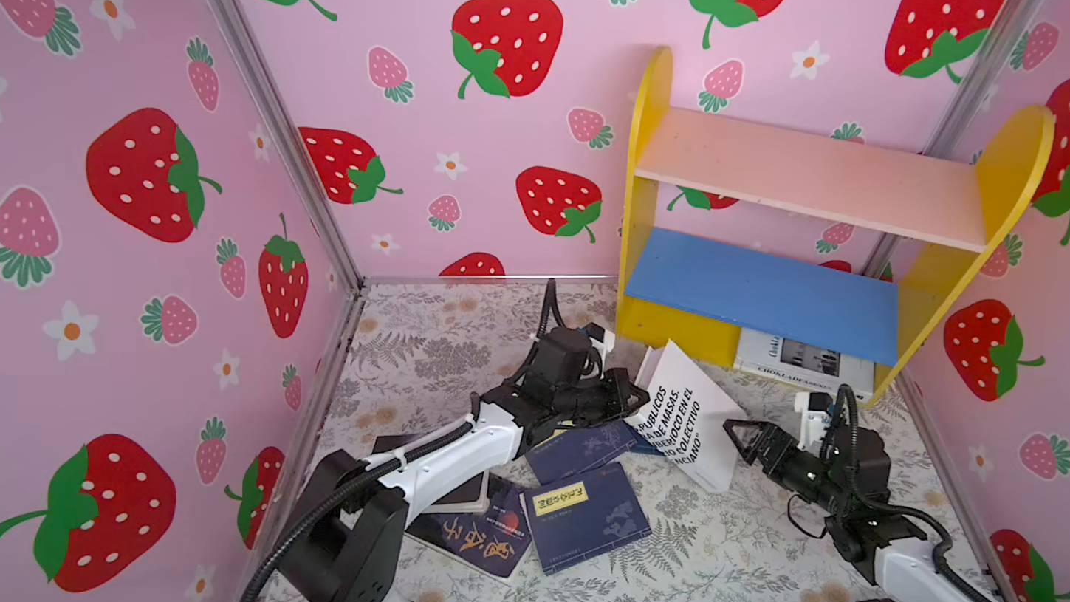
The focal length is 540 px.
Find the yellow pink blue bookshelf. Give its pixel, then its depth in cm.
(690, 291), 103.8 cm
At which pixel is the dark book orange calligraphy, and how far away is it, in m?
(500, 538), 0.857 m
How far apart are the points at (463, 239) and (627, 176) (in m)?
0.489
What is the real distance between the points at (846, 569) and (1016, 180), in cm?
59.7
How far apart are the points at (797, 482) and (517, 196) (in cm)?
75.2
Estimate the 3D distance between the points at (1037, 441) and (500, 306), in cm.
97.2
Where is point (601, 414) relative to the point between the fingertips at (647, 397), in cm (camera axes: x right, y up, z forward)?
-7.3, -1.5, -8.0
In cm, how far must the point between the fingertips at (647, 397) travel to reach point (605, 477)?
18.6
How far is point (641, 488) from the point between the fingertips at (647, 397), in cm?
19.2
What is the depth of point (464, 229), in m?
1.175
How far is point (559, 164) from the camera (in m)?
1.066
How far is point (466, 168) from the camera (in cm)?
106.6
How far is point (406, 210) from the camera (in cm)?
113.1
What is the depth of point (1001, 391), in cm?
87.4
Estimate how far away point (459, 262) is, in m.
1.262
